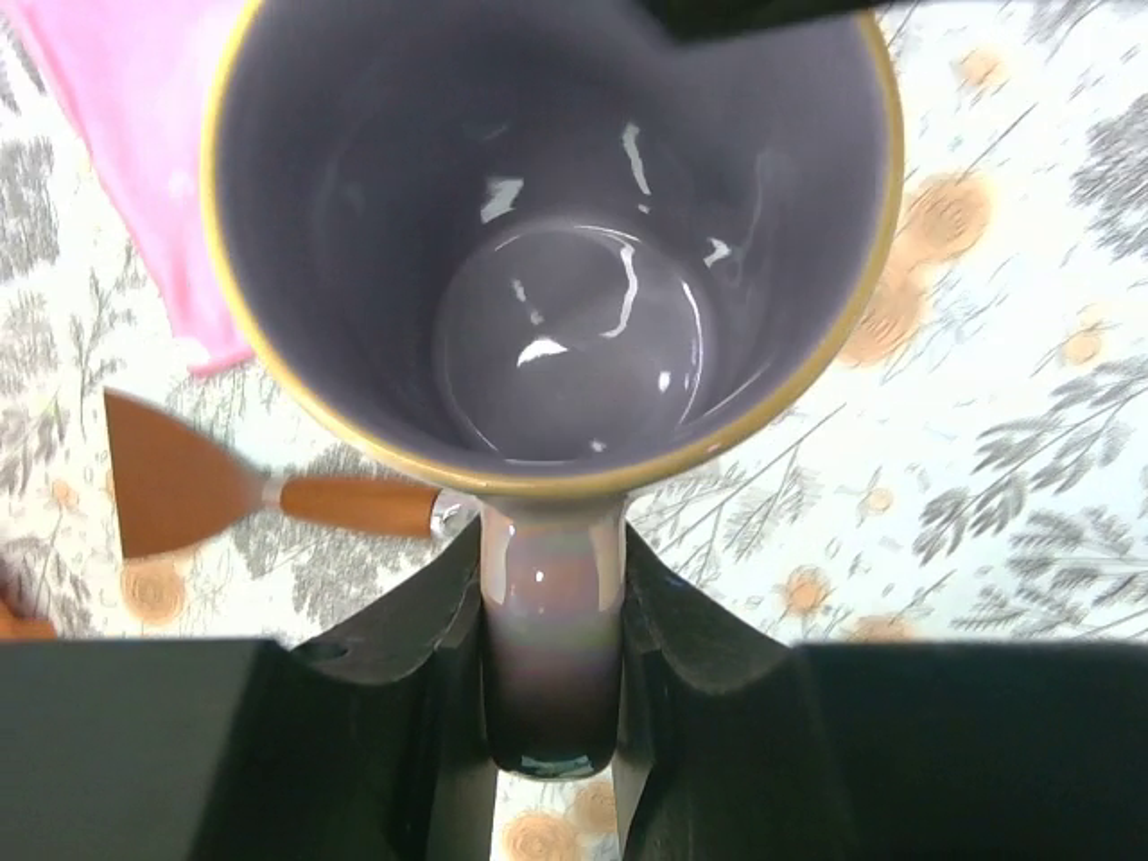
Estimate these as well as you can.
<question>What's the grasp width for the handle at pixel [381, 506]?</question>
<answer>2.2 cm</answer>
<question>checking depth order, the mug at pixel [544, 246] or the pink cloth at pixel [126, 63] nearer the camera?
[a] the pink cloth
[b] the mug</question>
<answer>[b]</answer>
